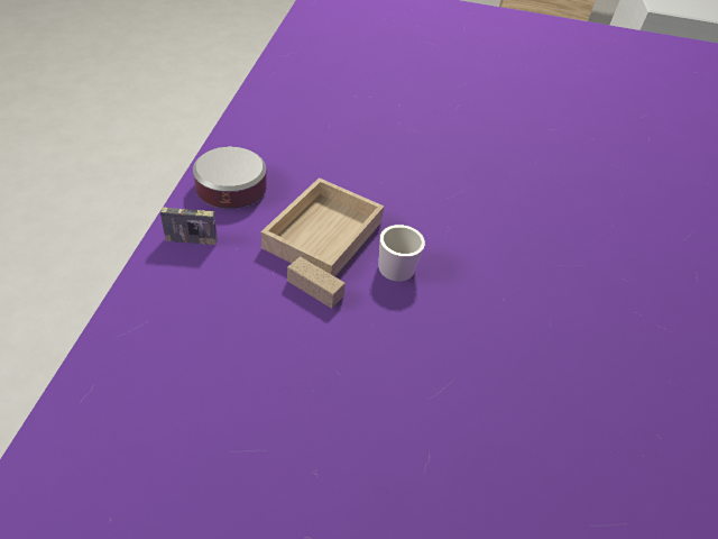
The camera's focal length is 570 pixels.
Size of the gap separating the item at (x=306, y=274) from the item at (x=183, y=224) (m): 0.094m
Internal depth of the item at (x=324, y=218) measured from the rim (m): 0.020m
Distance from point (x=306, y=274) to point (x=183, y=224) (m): 0.146m
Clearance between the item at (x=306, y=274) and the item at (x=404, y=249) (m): 0.052m
